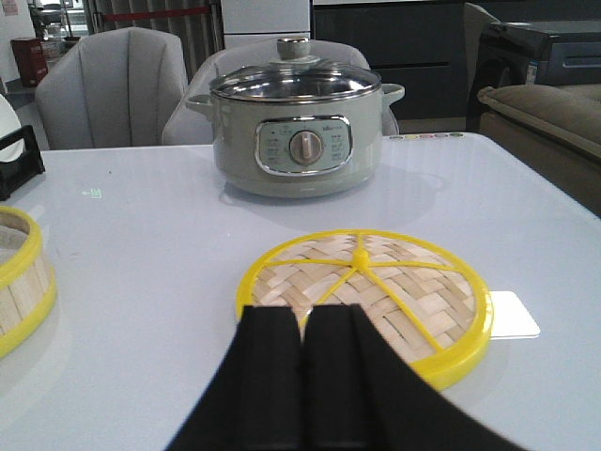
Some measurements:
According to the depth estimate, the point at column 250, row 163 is 59 centimetres from the camera.
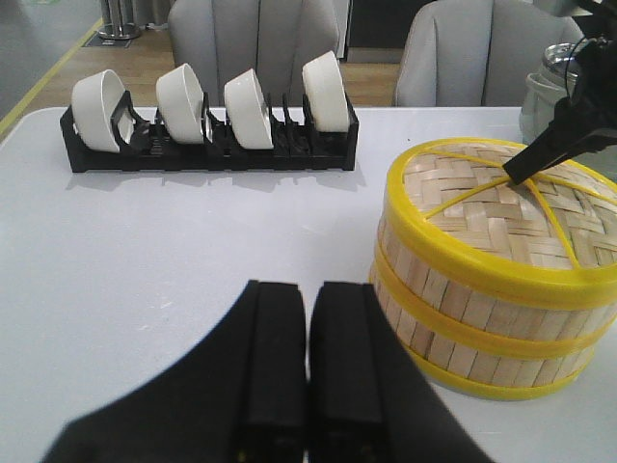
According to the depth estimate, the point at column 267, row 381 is 8 centimetres from the camera.
